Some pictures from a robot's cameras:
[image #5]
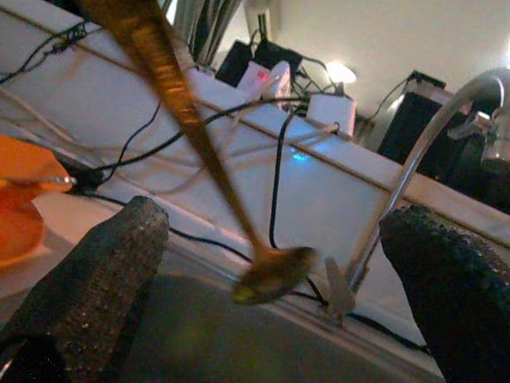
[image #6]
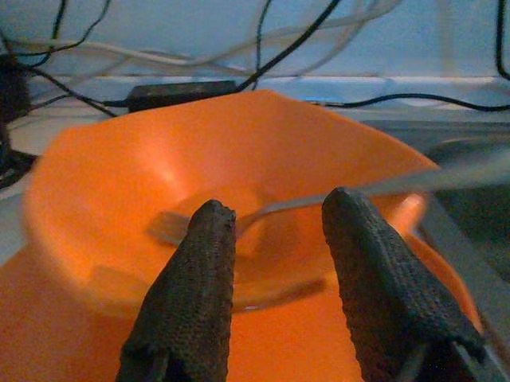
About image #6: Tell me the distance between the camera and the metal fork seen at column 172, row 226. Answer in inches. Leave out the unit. 7.9
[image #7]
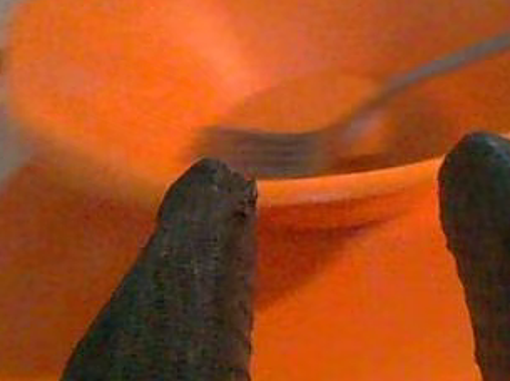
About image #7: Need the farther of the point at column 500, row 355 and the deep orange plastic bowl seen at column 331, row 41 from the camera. deep orange plastic bowl seen at column 331, row 41
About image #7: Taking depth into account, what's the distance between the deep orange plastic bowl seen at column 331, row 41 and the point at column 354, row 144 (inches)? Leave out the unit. 1.9
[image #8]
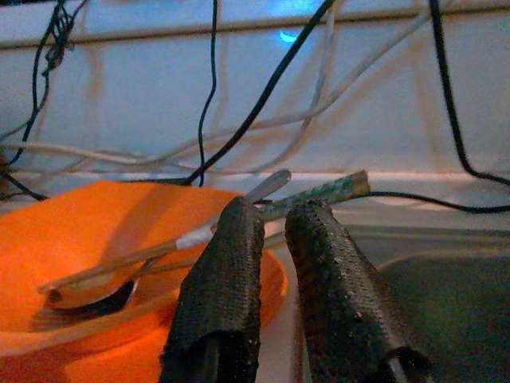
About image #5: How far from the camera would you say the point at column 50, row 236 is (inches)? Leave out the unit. 12.9
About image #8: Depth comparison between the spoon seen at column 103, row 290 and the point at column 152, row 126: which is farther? point at column 152, row 126
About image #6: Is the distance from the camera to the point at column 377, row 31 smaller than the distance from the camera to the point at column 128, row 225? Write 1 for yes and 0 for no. 0
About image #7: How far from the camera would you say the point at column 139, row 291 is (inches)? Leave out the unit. 2.8
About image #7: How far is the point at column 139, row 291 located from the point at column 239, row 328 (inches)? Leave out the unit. 0.5
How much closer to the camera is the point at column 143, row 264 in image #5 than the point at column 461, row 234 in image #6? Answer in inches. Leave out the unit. 5.4
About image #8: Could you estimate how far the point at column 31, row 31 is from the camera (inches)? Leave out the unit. 14.2
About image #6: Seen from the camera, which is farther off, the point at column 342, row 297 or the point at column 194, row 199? point at column 194, row 199
